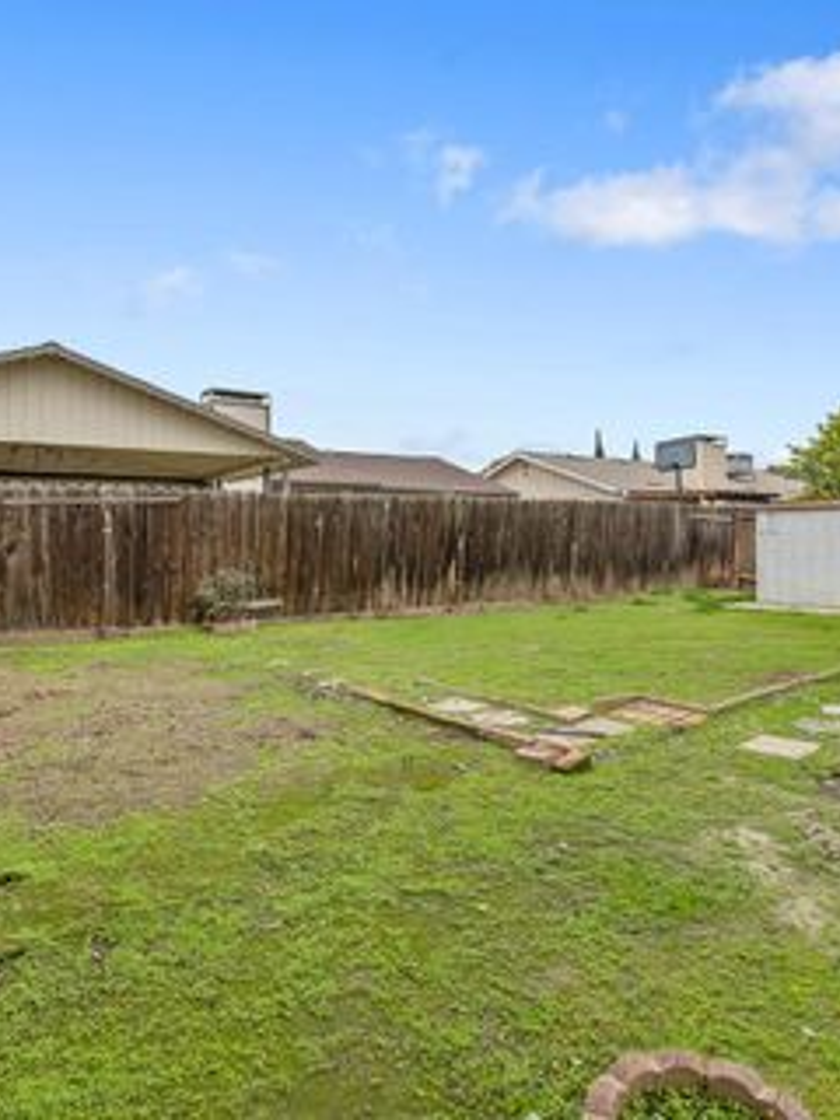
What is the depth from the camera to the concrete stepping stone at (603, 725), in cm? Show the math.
Opposite edges: (570, 728), (636, 728)
Actual span across the line of sight ~ 38.7 cm
Apparent span = 636 - 570 = 66 px
Focal length ~ 790 px
Distance = focal length * actual span / apparent span = 790 * 38.7 / 66 = 463.2 cm
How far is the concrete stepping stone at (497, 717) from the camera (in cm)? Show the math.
Opposite edges: (472, 715), (530, 720)
Actual span across the line of sight ~ 35.9 cm
Apparent span = sqrt((530 - 472)**2 + (720 - 715)**2) = 58 px
Distance = focal length * actual span / apparent span = 790 * 35.9 / 58 = 489.0 cm
